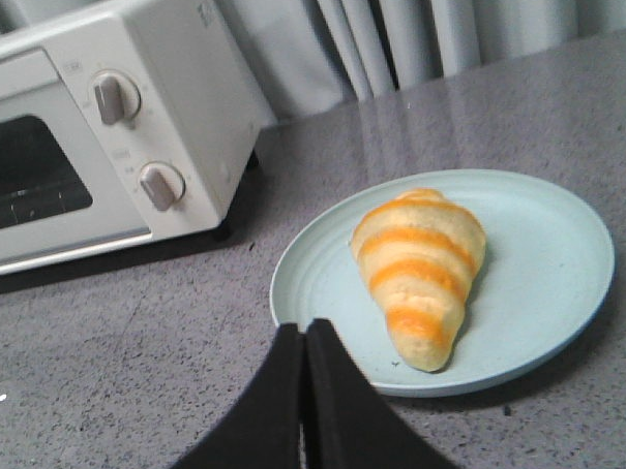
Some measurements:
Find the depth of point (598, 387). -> 9.4 in
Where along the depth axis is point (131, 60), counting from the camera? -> 14.0 in
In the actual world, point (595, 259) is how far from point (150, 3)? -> 13.8 in
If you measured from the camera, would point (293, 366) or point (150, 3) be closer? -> point (293, 366)
